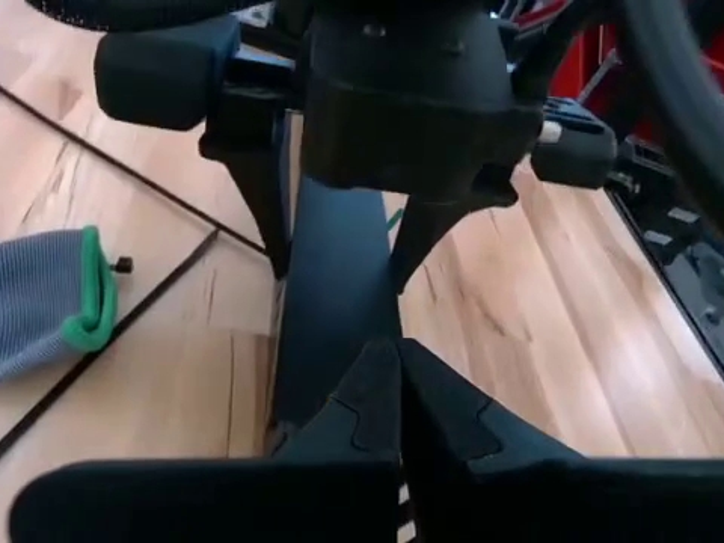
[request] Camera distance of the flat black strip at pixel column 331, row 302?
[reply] It's 20.2 cm away.
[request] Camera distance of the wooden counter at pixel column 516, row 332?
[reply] It's 33.6 cm away.
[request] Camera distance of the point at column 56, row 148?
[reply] It's 28.4 cm away.
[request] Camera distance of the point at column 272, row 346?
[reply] It's 25.2 cm away.
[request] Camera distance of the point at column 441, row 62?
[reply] It's 12.0 cm away.
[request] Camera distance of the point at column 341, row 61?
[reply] It's 11.4 cm away.
